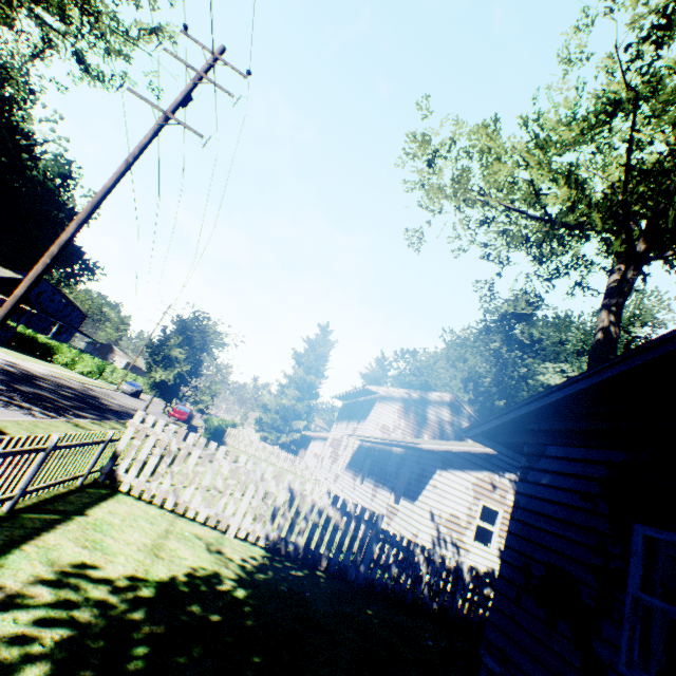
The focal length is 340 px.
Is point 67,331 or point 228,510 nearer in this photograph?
point 228,510

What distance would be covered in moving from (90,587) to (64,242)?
685 cm

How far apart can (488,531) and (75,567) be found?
24.2 m

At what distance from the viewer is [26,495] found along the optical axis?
19.6 ft

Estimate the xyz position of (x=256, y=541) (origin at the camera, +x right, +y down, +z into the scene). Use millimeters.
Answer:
(-2263, 5621, 9344)

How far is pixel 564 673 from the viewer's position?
4.28 meters

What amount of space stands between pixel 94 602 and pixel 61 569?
2.64 feet

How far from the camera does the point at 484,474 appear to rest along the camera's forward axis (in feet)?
44.2

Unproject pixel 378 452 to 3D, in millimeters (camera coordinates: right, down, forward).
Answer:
(2303, 6490, 19141)

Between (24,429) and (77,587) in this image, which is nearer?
(77,587)

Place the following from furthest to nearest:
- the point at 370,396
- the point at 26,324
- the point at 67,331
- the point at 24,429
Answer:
the point at 67,331 → the point at 26,324 → the point at 370,396 → the point at 24,429

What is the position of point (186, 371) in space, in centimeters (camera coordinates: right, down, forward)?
(-805, 177, 1795)

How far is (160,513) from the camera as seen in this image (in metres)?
8.27

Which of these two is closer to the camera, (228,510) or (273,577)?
(273,577)

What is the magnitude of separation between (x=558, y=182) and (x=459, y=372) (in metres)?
24.7

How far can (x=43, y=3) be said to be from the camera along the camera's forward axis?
1590 cm

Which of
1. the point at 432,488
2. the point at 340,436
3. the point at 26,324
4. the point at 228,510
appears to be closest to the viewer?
the point at 228,510

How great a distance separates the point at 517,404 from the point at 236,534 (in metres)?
7.87

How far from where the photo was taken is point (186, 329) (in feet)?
60.8

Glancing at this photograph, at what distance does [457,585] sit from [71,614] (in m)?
9.74

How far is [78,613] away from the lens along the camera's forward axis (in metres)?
4.07

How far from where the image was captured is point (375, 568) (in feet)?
31.0

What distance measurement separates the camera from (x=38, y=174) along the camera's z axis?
70.9 metres
